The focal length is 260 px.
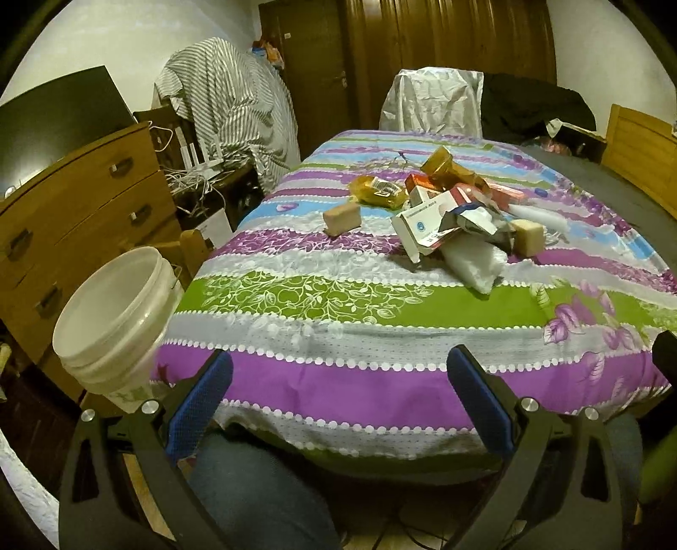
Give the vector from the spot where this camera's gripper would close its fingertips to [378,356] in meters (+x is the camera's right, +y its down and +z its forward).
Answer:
(0.030, 0.025, 0.068)

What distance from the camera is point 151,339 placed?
0.807 ft

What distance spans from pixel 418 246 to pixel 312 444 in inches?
8.67

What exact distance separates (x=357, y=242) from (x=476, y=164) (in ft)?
2.031

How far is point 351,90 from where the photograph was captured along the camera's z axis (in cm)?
212.2

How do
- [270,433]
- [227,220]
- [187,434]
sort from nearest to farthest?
[187,434], [270,433], [227,220]

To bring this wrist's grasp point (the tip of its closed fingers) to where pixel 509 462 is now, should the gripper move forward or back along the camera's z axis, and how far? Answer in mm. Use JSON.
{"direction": "back", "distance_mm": 87}

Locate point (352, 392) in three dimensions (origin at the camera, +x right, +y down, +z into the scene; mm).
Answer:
(9, 83, 180)

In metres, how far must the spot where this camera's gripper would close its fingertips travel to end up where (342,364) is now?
0.072

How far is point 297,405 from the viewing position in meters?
0.176

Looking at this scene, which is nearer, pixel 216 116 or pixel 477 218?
pixel 477 218

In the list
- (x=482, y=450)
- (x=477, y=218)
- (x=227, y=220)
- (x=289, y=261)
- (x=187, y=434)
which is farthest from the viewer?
(x=227, y=220)

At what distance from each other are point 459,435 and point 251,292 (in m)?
0.234

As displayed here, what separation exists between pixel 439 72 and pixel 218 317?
1974mm

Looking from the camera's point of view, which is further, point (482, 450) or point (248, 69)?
point (248, 69)

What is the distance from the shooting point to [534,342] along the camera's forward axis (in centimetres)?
18.0

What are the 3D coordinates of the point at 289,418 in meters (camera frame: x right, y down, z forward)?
(-0.038, 0.103, 0.172)

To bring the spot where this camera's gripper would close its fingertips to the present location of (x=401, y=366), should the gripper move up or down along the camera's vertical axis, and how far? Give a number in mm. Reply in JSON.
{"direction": "down", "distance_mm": 31}

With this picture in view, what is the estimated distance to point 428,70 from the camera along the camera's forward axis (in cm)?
129.9

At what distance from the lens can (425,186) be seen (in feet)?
1.111

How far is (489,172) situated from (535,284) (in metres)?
0.539

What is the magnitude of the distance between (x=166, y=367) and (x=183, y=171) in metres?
1.308

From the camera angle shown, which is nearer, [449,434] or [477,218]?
[449,434]

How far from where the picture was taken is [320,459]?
0.170 metres

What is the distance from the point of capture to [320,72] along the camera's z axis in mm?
2019

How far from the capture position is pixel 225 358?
105 millimetres

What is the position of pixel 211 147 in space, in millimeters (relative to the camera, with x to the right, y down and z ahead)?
(-697, -721, 1140)
